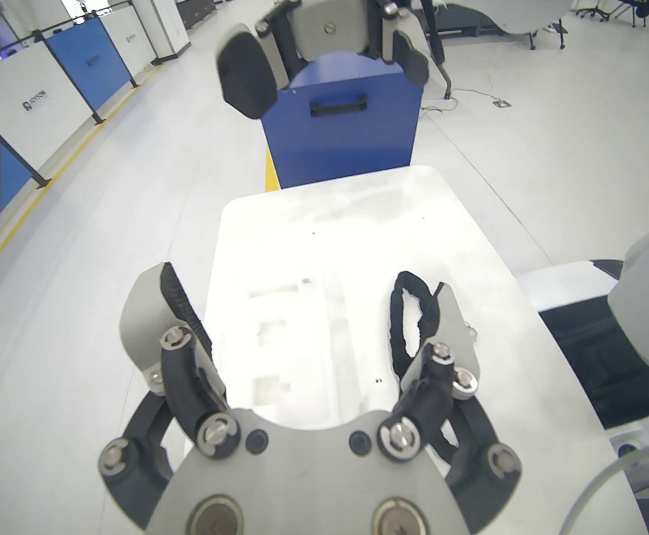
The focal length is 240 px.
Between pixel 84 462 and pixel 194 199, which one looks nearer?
pixel 84 462

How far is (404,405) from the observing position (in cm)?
7.0

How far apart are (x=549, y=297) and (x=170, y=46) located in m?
6.783

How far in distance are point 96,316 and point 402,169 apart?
1670 millimetres

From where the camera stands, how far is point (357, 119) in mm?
608

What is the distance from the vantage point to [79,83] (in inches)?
113.03

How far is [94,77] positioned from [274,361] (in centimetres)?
498.4

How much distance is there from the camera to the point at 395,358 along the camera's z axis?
0.376m

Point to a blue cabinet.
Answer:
(339,126)

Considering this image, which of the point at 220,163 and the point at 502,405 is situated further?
the point at 220,163

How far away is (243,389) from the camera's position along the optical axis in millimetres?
363

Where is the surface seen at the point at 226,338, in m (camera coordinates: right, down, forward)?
(-0.146, 0.115, 0.419)

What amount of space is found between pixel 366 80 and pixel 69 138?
4086 mm

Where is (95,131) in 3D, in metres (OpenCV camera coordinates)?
(-2.894, -1.890, 3.038)

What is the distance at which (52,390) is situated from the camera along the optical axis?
3.557ft

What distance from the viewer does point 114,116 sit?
323.3 cm

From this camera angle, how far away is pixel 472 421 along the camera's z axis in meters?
0.072

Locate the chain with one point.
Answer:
(406,314)

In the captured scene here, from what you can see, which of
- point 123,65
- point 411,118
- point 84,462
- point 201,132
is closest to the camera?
point 411,118
